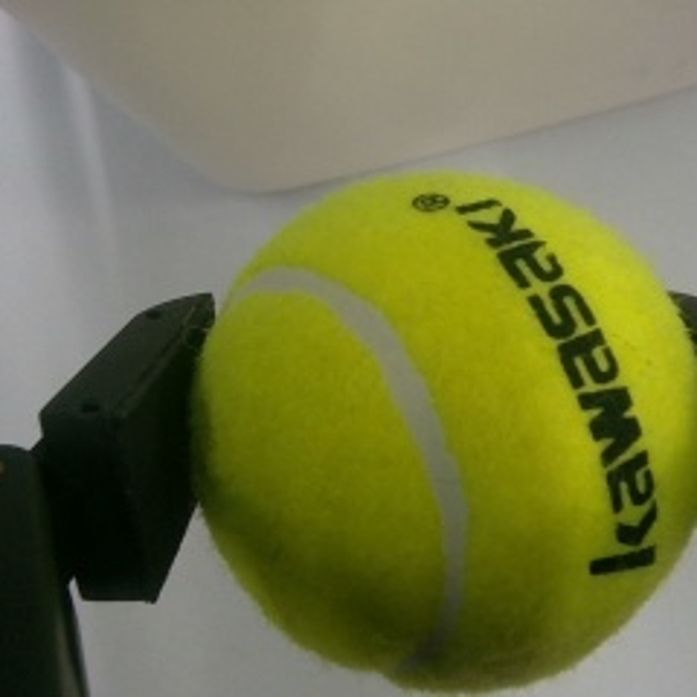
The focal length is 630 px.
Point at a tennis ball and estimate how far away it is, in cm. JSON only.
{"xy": [451, 419], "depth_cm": 6.4}
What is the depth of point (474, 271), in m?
0.070
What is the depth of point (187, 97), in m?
0.144
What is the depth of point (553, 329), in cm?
6.7
